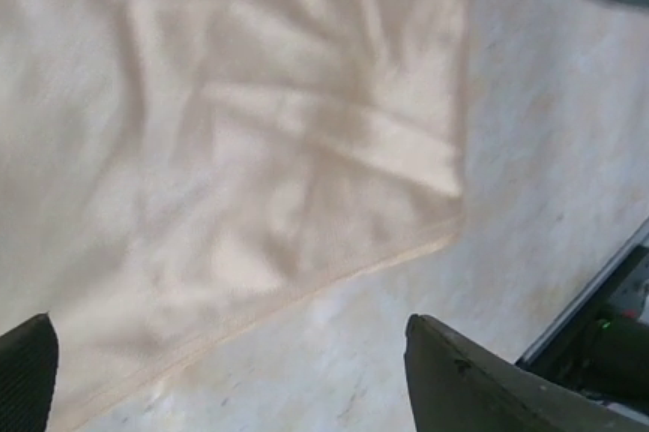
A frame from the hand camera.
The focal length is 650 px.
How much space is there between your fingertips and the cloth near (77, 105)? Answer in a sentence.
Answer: The cloth near (77, 105) lies roughly 7.4 cm from the fingertips.
